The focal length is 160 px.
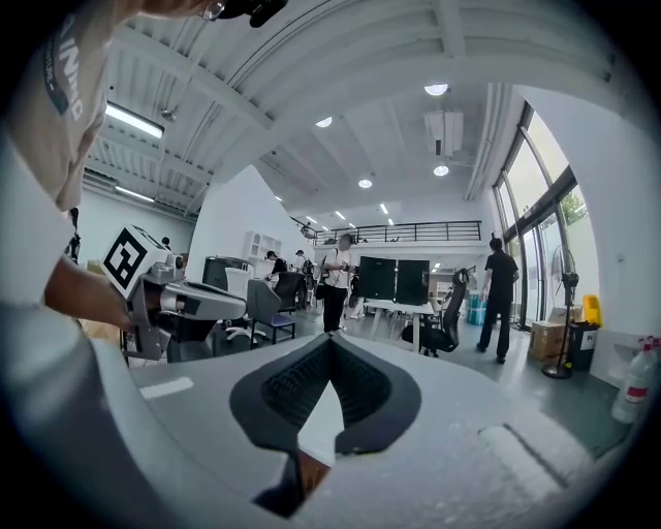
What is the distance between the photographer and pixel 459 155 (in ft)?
11.78

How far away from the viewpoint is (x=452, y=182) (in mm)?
4948

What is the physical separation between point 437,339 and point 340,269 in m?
1.42

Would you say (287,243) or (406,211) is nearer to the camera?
(287,243)

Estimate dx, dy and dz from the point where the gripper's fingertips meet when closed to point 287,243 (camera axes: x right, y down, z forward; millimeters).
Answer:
(-1322, -547, 4540)

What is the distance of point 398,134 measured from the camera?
155.71 inches

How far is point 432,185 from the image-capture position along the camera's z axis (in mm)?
5357

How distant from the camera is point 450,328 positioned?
1.14 m

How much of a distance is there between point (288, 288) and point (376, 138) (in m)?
5.33

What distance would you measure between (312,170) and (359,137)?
251.5 centimetres

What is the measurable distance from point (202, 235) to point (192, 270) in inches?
25.55

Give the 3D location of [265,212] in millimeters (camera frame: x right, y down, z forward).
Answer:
(-1721, -1246, 3849)

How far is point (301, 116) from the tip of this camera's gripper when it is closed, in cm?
181.7

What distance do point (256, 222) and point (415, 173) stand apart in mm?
6094

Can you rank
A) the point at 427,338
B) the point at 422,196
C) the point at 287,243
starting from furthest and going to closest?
the point at 422,196, the point at 287,243, the point at 427,338

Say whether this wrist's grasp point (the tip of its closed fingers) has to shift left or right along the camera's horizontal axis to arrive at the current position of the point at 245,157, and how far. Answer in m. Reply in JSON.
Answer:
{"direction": "left", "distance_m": 1.172}

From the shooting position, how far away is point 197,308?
141mm

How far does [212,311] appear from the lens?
15.1 cm

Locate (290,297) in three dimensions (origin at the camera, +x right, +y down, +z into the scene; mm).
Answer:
(-607, 566, 2265)

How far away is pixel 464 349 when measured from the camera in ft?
5.78

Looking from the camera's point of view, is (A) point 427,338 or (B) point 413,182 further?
(B) point 413,182

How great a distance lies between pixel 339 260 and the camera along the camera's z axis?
2.17 m

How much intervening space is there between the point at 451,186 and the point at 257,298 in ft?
25.00

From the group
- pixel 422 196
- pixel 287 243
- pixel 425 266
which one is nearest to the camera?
pixel 425 266

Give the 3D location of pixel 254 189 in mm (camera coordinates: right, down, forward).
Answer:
(-1890, -1727, 3439)

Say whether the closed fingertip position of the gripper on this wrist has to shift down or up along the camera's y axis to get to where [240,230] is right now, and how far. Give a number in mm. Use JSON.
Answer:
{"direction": "up", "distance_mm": 688}
